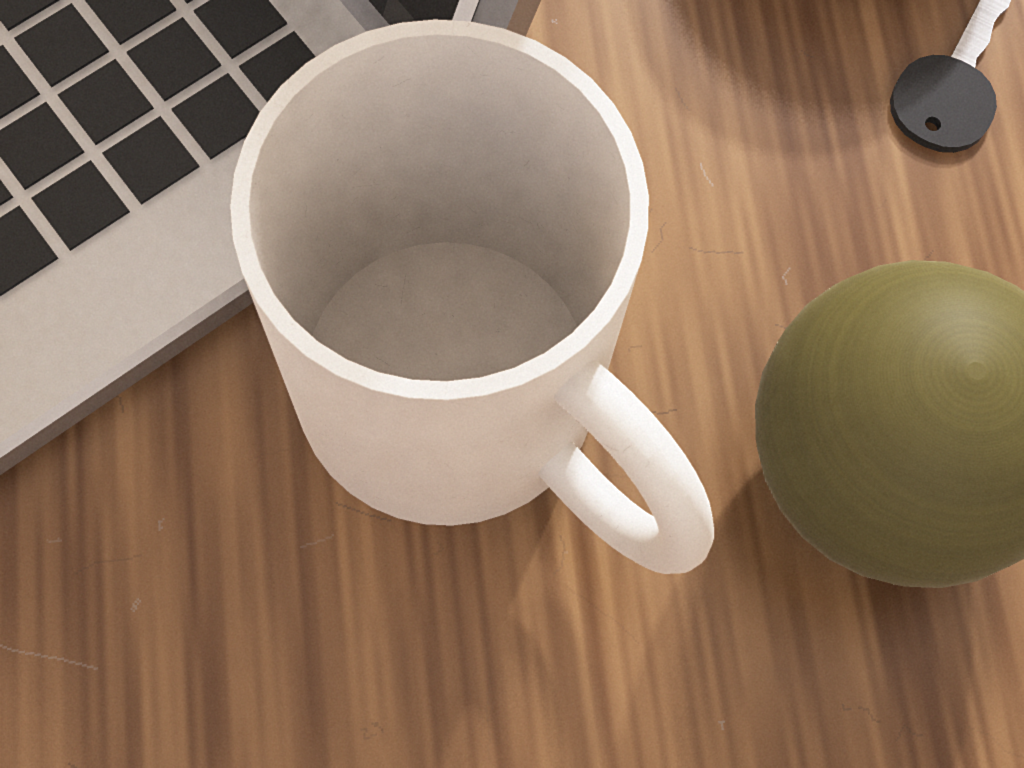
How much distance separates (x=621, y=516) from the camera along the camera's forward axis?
28.0 centimetres

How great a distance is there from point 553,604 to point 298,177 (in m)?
0.109

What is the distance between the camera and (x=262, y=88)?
32.8 centimetres

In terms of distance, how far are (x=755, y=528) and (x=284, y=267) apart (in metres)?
0.120

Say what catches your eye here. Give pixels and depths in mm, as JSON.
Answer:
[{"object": "key", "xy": [950, 90], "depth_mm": 346}]

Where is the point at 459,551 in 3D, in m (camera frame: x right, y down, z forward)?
(-0.012, 0.037, 0.308)

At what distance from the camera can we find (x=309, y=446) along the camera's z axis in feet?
1.032

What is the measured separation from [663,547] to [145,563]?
0.394ft

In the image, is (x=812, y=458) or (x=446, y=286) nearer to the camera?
(x=812, y=458)

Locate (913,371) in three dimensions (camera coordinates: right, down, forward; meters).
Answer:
(0.074, -0.002, 0.256)

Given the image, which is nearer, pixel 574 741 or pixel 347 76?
pixel 347 76

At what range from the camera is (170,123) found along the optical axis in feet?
1.068

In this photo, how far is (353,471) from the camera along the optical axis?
286 mm

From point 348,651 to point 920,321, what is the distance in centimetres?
13.7

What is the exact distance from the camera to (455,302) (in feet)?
1.057

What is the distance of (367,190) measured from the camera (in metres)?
0.291

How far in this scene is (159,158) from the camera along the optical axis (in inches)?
12.65

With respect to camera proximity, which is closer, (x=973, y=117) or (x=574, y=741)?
(x=574, y=741)
